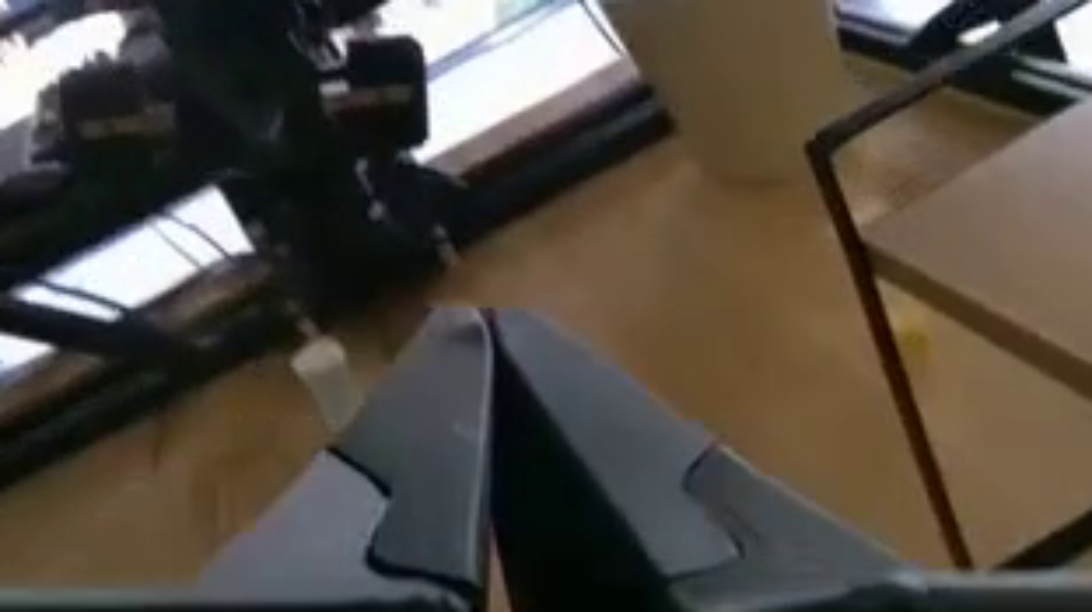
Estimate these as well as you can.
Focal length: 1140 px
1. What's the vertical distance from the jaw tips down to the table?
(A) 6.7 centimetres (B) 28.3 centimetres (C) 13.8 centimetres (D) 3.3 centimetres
B
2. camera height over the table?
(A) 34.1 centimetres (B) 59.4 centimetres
A
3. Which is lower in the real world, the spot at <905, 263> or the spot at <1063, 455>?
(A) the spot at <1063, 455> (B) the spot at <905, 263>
A
